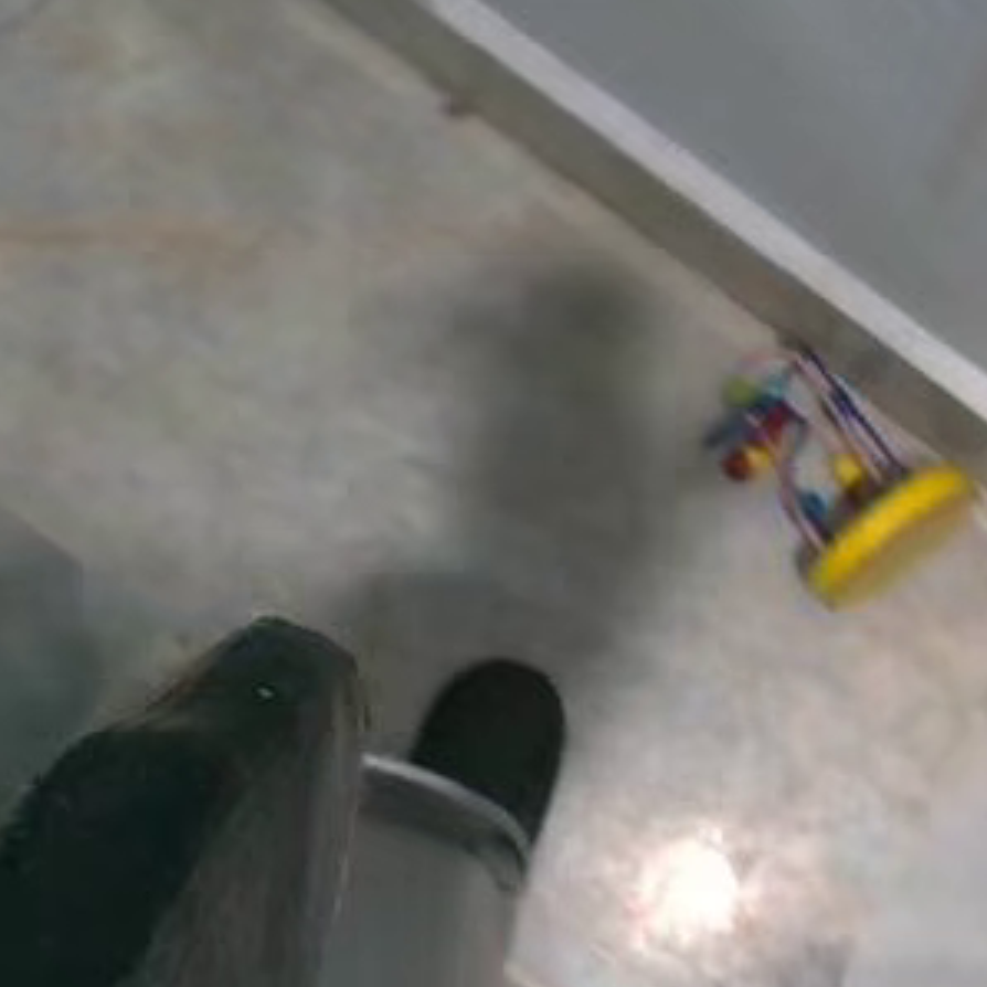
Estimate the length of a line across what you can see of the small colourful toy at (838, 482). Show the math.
Physical size: about 12.7 cm
Edges: (734, 378), (917, 561)
Size in the image = sqrt((917 - 734)^2 + (561 - 378)^2) = 259 px
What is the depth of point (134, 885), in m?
0.064
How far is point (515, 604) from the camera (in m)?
0.653
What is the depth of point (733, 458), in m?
0.649
